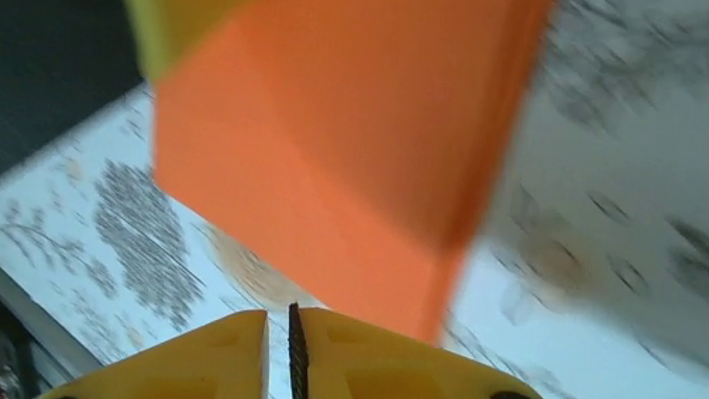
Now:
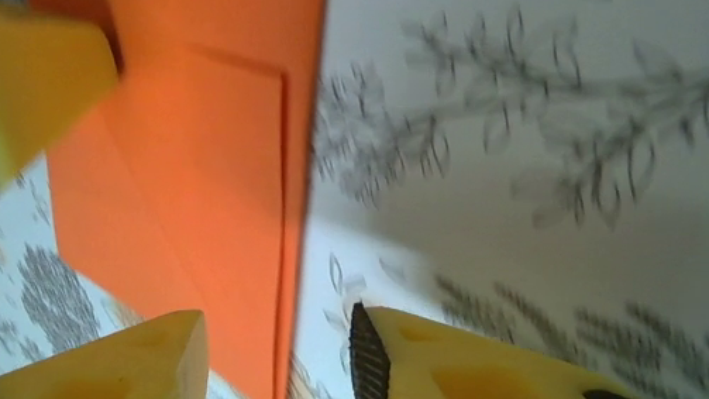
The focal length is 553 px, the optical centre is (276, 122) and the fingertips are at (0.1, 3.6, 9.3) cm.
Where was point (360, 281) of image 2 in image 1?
[554, 217]
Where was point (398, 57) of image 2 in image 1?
out of view
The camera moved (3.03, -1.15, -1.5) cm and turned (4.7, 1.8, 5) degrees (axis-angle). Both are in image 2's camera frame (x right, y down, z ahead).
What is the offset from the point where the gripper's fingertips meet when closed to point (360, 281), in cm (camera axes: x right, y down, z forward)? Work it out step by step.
Same point in image 1: (554, 217)
Lens distortion: small
Corrected for the turn = (554, 217) rotated by (-4.7, -1.8, -5) degrees = (546, 238)
Disparity in x = 546 - 360 = 186 px
Pixels from centre = 546 - 276 = 270 px
Depth = (focal length * move right - pixels from centre * move ahead) / disparity = (553 * 3.03 - 270 * (-1.5)) / 186 = (1675.59 - (-405)) / 186 = 2080.59 / 186 = 11.2 cm
Right of the camera = (x - centre x) * depth / focal length = (360 - 276) * 11.2 / 553 = 1.7 cm
Down from the camera = (y - centre y) * depth / focal length = (281 - 122) * 11.2 / 553 = 3.2 cm
From the fingertips = (right, down, depth) - fingertips = (1.7, 3.2, 11.2) - (0.1, 3.6, 9.3) = (1.6, -0.4, 1.9) cm
Between the fingers? no
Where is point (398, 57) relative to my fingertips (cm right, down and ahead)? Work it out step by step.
Same point in image 1: out of view, so can't triangulate
Depth ≈ 9.0 cm
Right of the camera = (x - centre x) * depth / focal length = (398 - 276) * 9.0 / 553 = 2.0 cm
Down from the camera = (y - centre y) * depth / focal length = (57 - 122) * 9.0 / 553 = -1.1 cm
From the fingertips = (right, down, depth) - fingertips = (2.0, -1.1, 9.0) - (0.1, 3.6, 9.3) = (1.9, -4.7, -0.3) cm
Between the fingers? no
